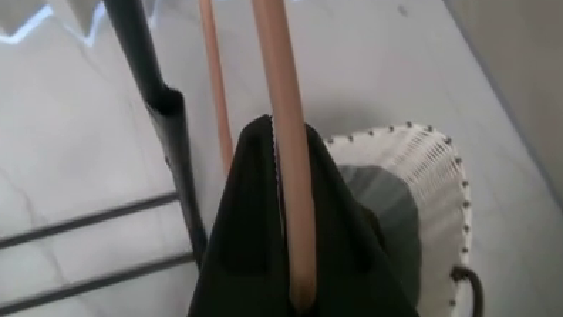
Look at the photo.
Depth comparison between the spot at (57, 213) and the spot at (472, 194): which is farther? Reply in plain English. Looks like the spot at (472, 194).
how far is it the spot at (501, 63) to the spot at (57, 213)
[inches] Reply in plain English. Straight line: 45.7 in.
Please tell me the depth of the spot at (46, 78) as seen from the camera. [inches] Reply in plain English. 42.8 in from the camera.
